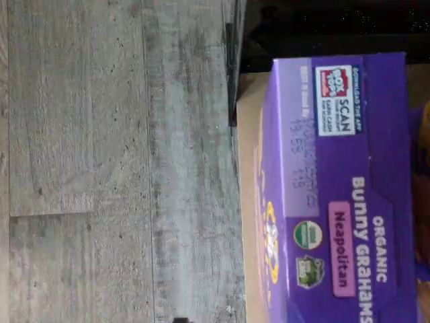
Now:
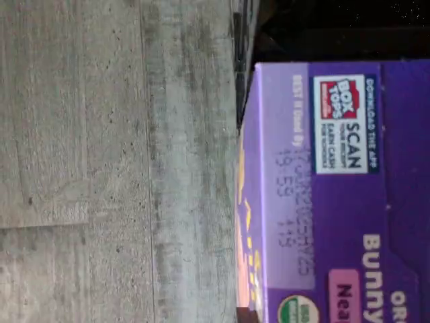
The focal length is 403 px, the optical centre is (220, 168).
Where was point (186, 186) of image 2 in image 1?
[183, 178]
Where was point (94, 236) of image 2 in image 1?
[99, 223]
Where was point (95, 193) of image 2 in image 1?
[99, 184]
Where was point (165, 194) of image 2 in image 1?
[164, 185]
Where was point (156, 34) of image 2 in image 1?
[156, 42]
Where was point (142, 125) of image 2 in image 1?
[143, 123]
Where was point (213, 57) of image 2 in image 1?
[207, 62]
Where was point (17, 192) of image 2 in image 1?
[28, 184]
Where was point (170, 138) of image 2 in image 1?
[168, 134]
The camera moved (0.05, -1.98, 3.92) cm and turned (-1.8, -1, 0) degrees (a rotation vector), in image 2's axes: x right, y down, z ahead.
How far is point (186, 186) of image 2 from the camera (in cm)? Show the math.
Same point in image 1: (183, 178)
Lens distortion: small
Without the rotation = (183, 178) rotated by (1.8, 1, 0) degrees = (190, 165)
Shift in y = 165 - 186 = -21 px
Pixels from centre = 165 - 168 = -3 px
Depth = (focal length · move down - pixels from centre · move ahead) / shift = (403 · (-1.98) - (-3) · 3.92) / (-21) = (-797.94 - (-11.76)) / (-21) = -786.18 / (-21) = 37.4 cm
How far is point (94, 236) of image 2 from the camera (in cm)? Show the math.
Same point in image 1: (99, 223)
Lens distortion: small
Without the rotation = (99, 223) rotated by (1.8, 1, 0) degrees = (107, 210)
Shift in y = 210 - 236 = -26 px
Pixels from centre = 210 - 168 = 42 px
Depth = (focal length · move down - pixels from centre · move ahead) / shift = (403 · (-1.98) - 42 · 3.92) / (-26) = (-797.94 - 164.64) / (-26) = -962.58 / (-26) = 37.0 cm
